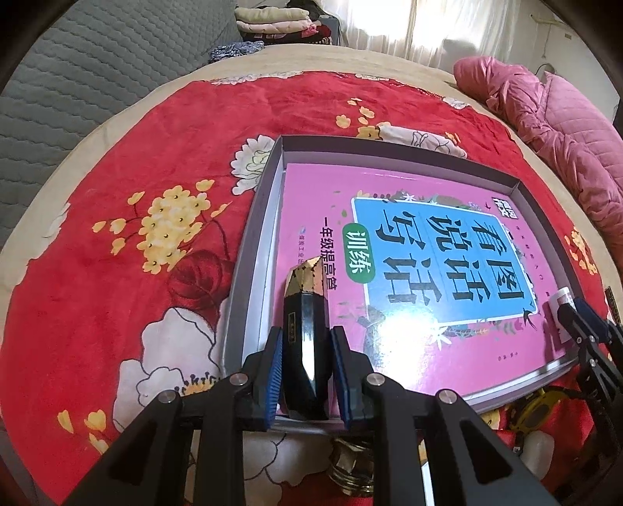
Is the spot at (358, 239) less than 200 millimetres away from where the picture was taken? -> yes
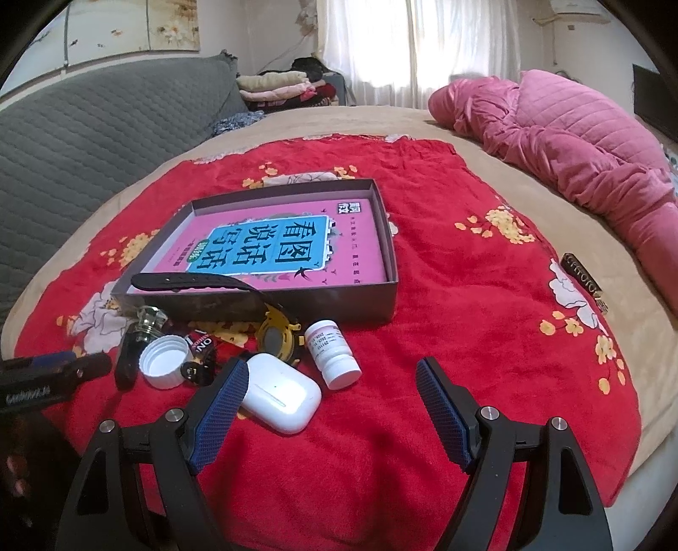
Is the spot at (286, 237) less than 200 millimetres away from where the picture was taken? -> no
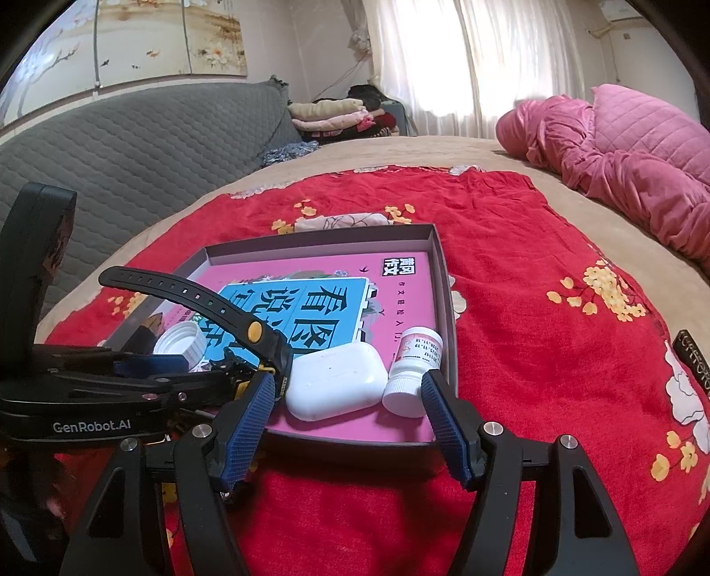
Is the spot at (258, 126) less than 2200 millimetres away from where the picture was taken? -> yes
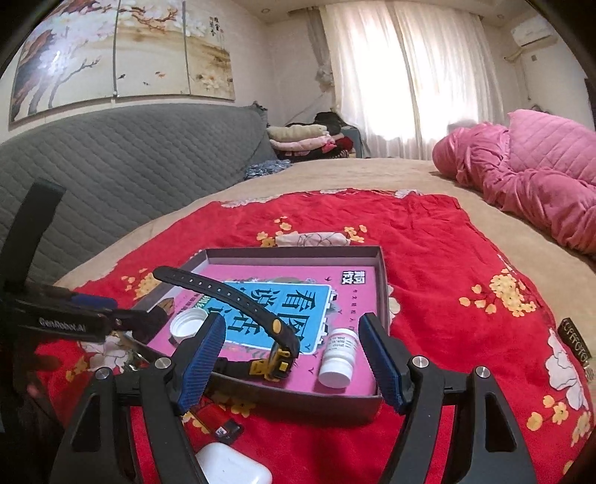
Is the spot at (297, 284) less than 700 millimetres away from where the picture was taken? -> yes
